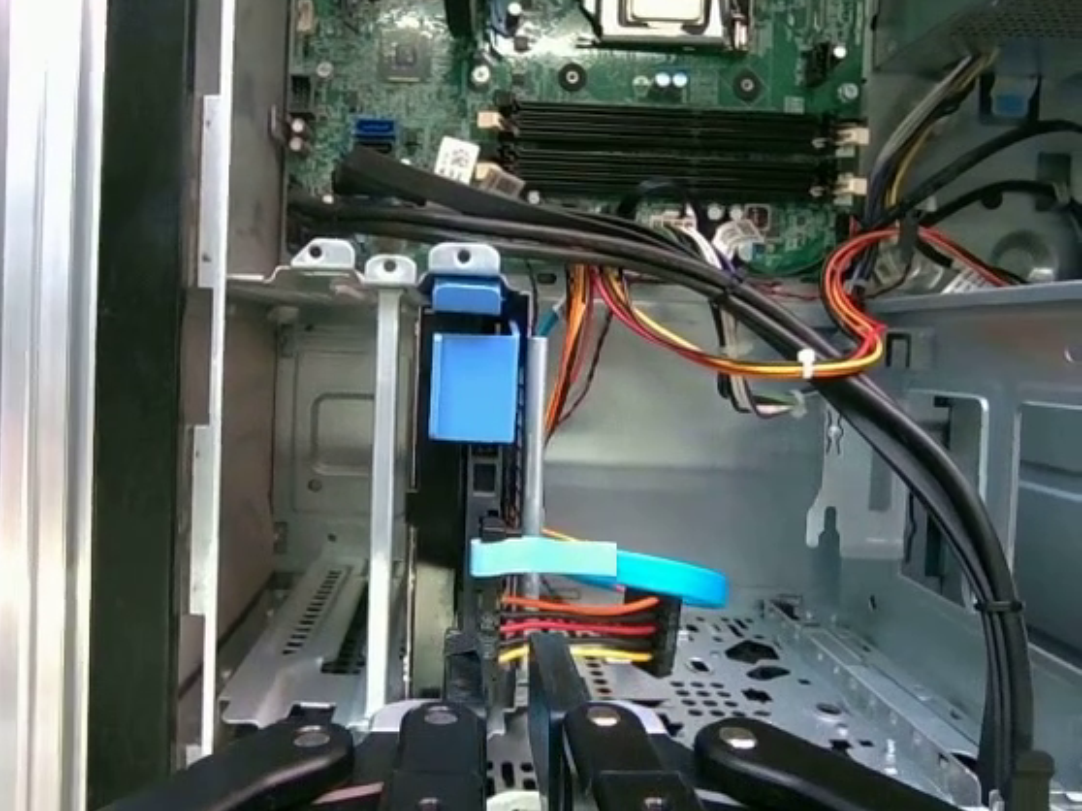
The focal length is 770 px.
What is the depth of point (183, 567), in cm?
17.6
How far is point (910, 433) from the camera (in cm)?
23.3
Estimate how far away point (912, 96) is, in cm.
33.5
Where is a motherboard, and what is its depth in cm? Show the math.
Position in the image: (640, 49)
Edges: (291, 66), (861, 81)
Size in the image = sqrt((861 - 291)^2 + (81 - 66)^2) = 570 px
Real size ≈ 24.4 cm
Depth = focal length * real size / size in the image = 770 * 24.4 / 570 = 33.0 cm
